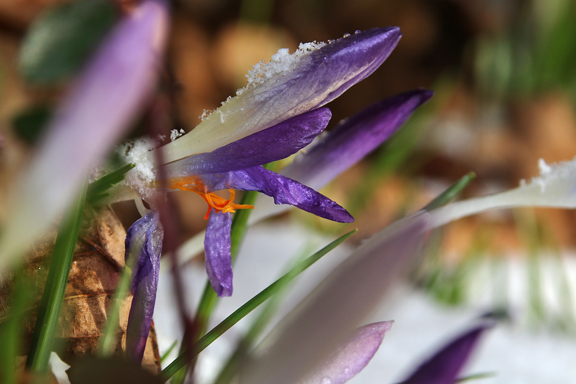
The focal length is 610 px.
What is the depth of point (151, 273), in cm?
8.2
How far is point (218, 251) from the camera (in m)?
0.088
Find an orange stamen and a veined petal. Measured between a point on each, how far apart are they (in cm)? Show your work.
Orange stamen: at (208, 196), depth ~ 8.7 cm
Veined petal: at (289, 91), depth ~ 8.0 cm
Difference in the image plane ~ 1.8 cm
Depth difference = 8.7 - 8.0 = 0.7 cm
Distance = sqrt(difference in the image plane**2 + depth difference**2) = sqrt(1.8**2 + 0.7**2) = 1.9 cm
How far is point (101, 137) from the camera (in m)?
0.054
